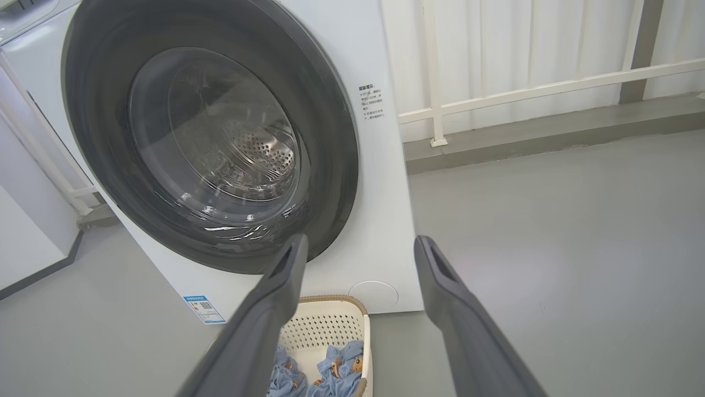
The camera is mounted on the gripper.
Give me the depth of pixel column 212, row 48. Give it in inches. 13.8
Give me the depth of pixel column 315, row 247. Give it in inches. 18.5
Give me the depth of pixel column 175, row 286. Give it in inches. 25.1
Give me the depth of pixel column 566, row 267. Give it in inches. 24.0
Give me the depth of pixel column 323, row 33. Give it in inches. 13.4
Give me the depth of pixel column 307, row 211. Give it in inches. 17.6
